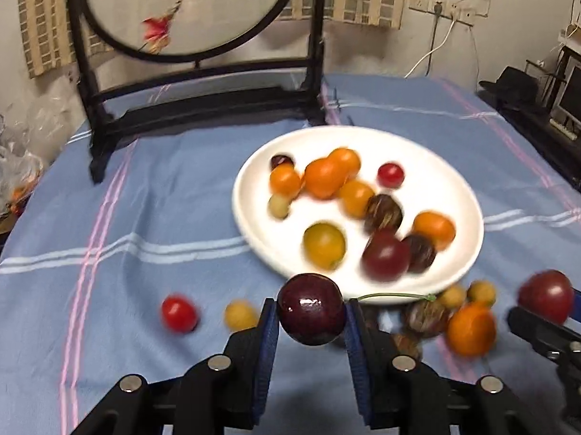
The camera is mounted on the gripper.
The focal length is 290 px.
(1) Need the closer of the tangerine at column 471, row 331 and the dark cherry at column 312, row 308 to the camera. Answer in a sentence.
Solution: Weighing the tangerine at column 471, row 331 against the dark cherry at column 312, row 308 for camera distance, the nearer is the dark cherry.
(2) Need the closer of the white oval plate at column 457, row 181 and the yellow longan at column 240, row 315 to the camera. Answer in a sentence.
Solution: Weighing the white oval plate at column 457, row 181 against the yellow longan at column 240, row 315 for camera distance, the nearer is the yellow longan.
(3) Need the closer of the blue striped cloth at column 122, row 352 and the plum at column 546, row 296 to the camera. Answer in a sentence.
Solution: Weighing the blue striped cloth at column 122, row 352 against the plum at column 546, row 296 for camera distance, the nearer is the plum.
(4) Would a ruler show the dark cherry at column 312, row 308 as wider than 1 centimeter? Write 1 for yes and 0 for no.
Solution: 1
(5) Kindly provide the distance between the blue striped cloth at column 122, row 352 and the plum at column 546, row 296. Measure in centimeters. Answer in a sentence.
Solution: The plum at column 546, row 296 lies at a distance from the blue striped cloth at column 122, row 352 of about 28.8 centimeters.
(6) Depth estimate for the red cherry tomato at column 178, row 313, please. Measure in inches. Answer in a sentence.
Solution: Looking through the camera, the red cherry tomato at column 178, row 313 is about 7.7 inches away.
